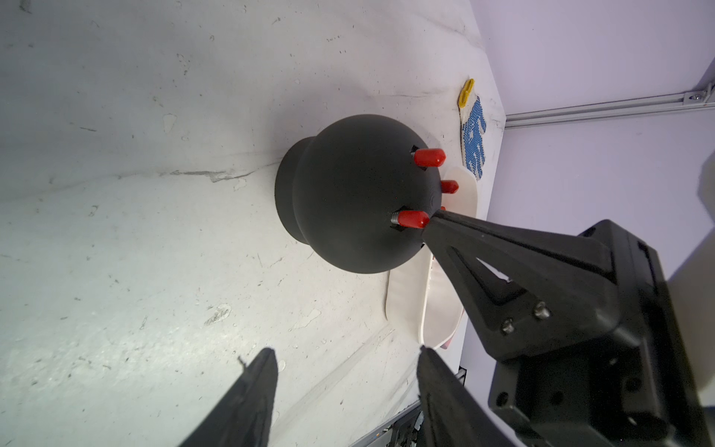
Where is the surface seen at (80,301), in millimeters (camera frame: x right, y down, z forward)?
(-147, 41, 136)

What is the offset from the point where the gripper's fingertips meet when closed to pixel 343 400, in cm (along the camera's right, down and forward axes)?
(-1.0, 16.5, 22.5)

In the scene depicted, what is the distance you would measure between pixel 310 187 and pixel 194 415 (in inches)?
7.16

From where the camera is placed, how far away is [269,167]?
0.683ft

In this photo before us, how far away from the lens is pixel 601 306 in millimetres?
97

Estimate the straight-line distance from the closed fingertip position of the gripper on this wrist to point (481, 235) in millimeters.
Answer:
87

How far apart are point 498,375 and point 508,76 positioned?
0.73 metres

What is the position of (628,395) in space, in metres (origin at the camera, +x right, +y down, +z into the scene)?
(0.100, 0.059, 0.091)

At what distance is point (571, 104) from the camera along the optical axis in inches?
26.88

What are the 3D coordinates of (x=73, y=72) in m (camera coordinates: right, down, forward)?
(-0.139, -0.069, 0.125)

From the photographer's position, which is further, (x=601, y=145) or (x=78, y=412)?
(x=601, y=145)

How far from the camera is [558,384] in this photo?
0.11m

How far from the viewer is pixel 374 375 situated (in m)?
0.37

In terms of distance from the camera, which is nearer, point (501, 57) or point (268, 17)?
point (268, 17)

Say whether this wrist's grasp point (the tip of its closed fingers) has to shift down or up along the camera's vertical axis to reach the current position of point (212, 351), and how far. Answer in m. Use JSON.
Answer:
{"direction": "down", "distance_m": 0.043}

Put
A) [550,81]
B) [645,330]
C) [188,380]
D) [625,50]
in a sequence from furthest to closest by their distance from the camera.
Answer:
[550,81] > [625,50] > [188,380] > [645,330]

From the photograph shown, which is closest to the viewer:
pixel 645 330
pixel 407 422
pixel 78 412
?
pixel 645 330

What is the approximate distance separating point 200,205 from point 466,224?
6.75 inches

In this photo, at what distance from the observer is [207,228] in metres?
0.18

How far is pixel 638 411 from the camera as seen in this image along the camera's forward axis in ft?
0.28

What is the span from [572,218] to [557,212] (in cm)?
3.5

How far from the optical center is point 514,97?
70.2cm

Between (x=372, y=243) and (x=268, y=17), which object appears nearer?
(x=372, y=243)

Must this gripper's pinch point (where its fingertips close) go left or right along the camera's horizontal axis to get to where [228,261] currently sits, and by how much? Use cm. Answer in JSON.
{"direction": "left", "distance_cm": 9.4}

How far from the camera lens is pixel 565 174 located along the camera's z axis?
68.5 cm

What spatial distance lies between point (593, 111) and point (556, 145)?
10.3cm

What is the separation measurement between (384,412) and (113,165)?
0.46m
